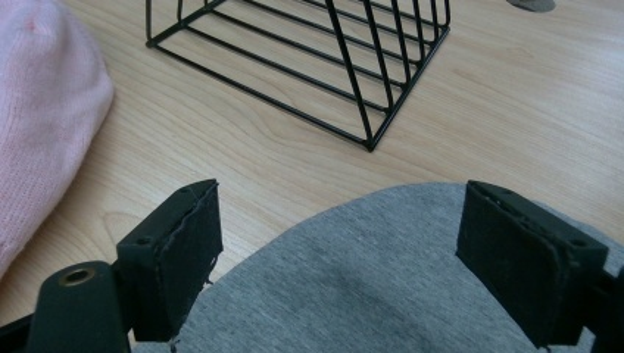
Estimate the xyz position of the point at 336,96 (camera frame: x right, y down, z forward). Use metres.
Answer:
(0.017, -0.056, 0.223)

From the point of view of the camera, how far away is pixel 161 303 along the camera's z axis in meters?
0.066

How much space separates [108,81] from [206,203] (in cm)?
19.0

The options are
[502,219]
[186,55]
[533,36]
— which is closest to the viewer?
[502,219]

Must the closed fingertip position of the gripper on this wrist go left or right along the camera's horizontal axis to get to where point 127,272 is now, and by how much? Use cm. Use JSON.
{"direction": "left", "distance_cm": 4.6}

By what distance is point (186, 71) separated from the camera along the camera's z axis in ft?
0.761

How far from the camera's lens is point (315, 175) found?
185 millimetres

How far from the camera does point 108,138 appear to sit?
19.4 centimetres

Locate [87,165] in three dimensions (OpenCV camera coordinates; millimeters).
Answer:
(-129, -6, 183)

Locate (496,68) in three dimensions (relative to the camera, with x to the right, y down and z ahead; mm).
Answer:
(145, -85, 249)

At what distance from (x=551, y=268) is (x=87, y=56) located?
27.9 centimetres

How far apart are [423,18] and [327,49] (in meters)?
0.099

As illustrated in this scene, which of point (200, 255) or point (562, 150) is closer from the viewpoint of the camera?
point (200, 255)

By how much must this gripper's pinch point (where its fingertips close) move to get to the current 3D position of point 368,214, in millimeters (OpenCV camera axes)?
(21, 13, 53)

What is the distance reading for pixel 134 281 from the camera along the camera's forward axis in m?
0.065

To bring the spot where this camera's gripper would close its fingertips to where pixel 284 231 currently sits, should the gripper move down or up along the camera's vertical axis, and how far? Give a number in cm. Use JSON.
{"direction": "down", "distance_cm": 2.0}

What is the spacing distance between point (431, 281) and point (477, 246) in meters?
0.068

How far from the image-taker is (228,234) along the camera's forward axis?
163mm

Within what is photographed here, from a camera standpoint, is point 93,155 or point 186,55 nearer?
point 93,155

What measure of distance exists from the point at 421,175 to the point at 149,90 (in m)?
0.189

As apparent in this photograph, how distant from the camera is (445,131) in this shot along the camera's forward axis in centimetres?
20.8

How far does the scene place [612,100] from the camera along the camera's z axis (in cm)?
23.2

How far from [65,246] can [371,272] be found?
0.149m

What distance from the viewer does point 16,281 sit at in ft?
0.478

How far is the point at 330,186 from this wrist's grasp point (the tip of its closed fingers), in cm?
6.9

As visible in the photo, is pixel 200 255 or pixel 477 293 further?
pixel 477 293

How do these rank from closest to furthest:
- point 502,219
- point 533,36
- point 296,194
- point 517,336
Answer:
point 502,219
point 517,336
point 296,194
point 533,36
